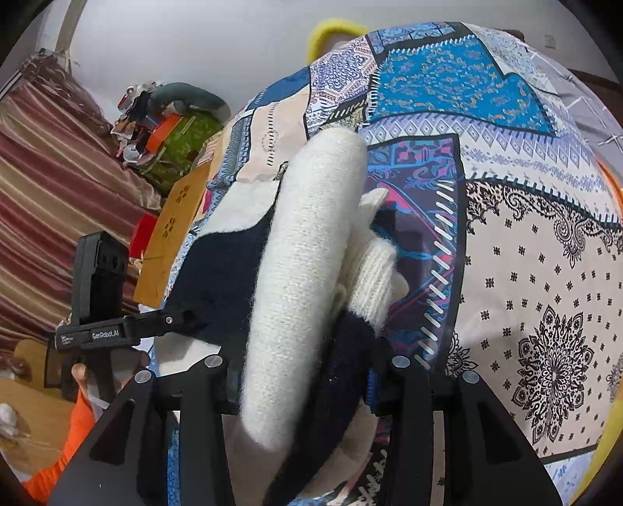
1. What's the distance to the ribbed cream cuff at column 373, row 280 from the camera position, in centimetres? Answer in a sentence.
The distance between the lens and the ribbed cream cuff at column 373, row 280 is 9 centimetres.
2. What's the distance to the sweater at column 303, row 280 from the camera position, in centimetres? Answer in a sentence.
The distance between the lens and the sweater at column 303, row 280 is 7 centimetres.
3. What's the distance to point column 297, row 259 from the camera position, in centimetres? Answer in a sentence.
The distance between the lens and point column 297, row 259 is 7 centimetres.
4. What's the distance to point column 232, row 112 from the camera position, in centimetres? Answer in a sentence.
The distance between the lens and point column 232, row 112 is 142 centimetres.
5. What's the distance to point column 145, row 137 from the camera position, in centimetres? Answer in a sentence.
The distance between the lens and point column 145, row 137 is 122 centimetres.
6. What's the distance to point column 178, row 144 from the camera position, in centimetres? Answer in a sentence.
The distance between the lens and point column 178, row 144 is 121 centimetres.
